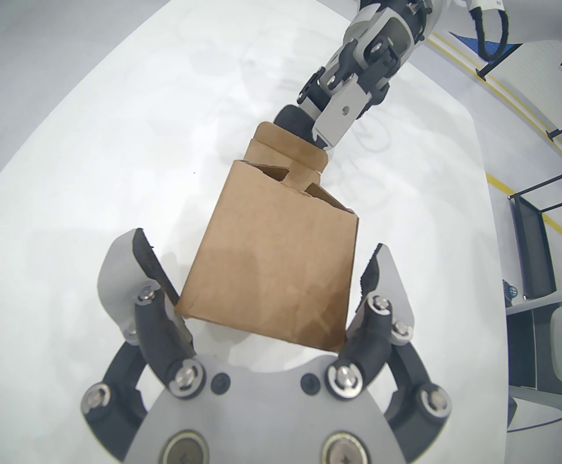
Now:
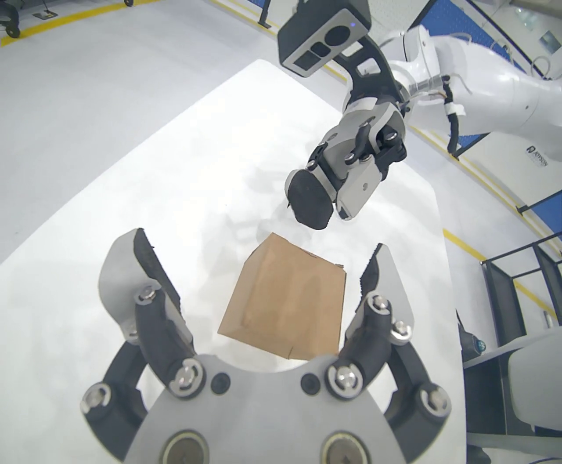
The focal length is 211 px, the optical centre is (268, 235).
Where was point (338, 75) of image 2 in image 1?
out of view
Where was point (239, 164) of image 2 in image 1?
[209, 107]
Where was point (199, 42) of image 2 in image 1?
out of view
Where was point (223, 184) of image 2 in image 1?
[187, 140]
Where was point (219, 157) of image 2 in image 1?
[177, 99]
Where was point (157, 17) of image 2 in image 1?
out of view
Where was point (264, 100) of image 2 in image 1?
[239, 9]
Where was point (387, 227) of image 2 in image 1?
[422, 172]
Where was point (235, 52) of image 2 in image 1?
out of view
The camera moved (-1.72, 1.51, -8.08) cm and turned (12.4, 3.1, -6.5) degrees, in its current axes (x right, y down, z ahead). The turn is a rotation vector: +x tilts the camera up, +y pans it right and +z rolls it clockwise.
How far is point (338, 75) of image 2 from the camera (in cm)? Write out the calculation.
In image 1: out of view, so can't triangulate
Depth by eye ≈ 234.5 cm
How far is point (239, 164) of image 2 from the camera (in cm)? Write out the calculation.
In image 1: (209, 107)
Lens distortion: small
Without the rotation = (209, 107) rotated by (-12.4, -3.1, 6.5) degrees = (214, 156)
Shift in x = 214 - 239 = -25 px
Pixels from centre = 214 - 268 = -54 px
Depth = (focal length * move right - pixels from centre * move ahead) / shift = (211 * (-1.72) - (-54) * (-8.08)) / (-25) = (-362.92 - 436.32) / (-25) = -799.24 / (-25) = 32.0 cm
